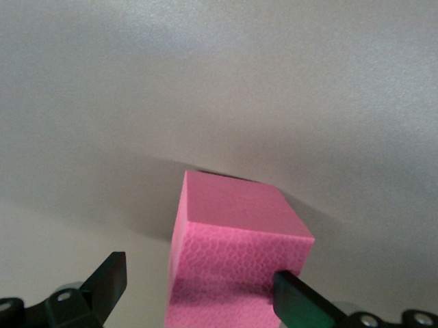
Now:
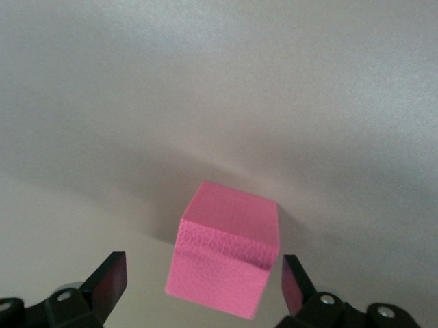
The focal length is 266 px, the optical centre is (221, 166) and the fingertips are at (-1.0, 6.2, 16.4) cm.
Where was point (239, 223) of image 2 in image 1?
[256, 215]
